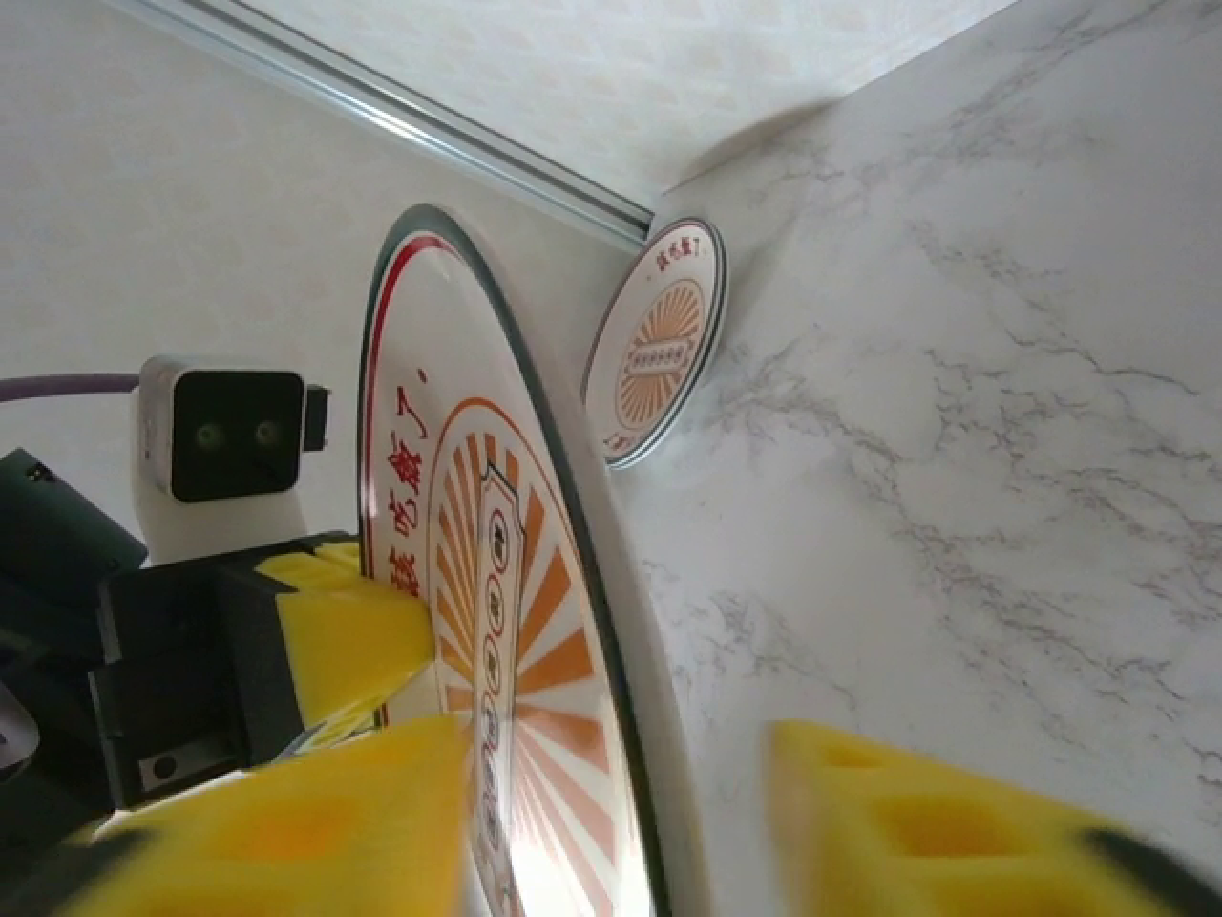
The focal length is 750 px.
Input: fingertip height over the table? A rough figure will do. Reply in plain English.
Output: The fingertips are 21 cm off the table.
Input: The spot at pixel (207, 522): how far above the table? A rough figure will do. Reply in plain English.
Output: Measured up from the table, the spot at pixel (207, 522) is at 26 cm.
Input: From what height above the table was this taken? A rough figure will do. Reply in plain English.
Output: The camera is 25 cm above the table.
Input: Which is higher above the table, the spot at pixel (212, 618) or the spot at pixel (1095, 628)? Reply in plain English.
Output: The one that's higher is the spot at pixel (212, 618).
